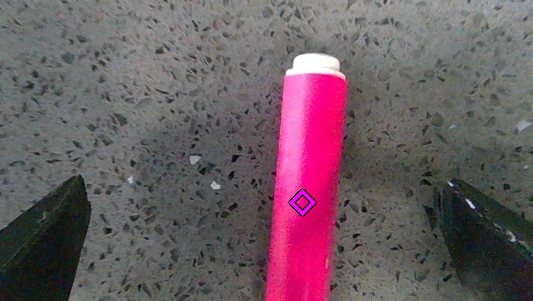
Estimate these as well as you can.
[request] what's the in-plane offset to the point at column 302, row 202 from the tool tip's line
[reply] Right: 1.1 cm, down: 0.1 cm
